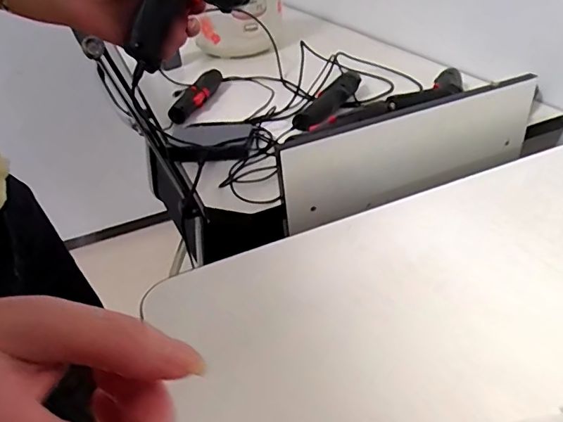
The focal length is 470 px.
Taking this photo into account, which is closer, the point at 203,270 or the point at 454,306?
the point at 454,306

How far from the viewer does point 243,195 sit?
2.030 feet

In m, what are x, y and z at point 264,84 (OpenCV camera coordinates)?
(-0.037, -0.273, 1.018)

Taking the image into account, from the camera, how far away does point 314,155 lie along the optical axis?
0.577 m

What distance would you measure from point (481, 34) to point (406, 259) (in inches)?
39.26

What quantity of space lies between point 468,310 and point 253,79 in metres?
0.715

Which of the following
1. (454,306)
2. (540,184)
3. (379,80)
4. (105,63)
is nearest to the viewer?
(454,306)

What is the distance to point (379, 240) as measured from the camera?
1.727 ft

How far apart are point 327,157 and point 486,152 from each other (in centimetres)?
26.4

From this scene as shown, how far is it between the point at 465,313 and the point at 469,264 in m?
0.061

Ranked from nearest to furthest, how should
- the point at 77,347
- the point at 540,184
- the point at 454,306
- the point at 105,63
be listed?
the point at 77,347 → the point at 454,306 → the point at 540,184 → the point at 105,63

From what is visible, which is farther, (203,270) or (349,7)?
(349,7)

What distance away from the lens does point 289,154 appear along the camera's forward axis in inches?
22.06

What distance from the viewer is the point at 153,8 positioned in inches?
17.58

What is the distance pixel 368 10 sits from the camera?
4.409ft

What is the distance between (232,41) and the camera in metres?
1.134

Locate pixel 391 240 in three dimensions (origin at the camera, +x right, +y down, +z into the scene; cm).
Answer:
(12.3, 3.3, 52.6)

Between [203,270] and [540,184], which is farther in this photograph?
[540,184]

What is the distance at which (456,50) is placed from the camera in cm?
127.6

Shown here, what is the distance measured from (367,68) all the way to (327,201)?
383 mm

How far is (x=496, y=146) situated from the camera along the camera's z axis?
693 millimetres

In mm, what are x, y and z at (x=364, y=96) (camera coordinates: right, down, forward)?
(155, -216, 885)

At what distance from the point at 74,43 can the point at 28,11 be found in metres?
0.299
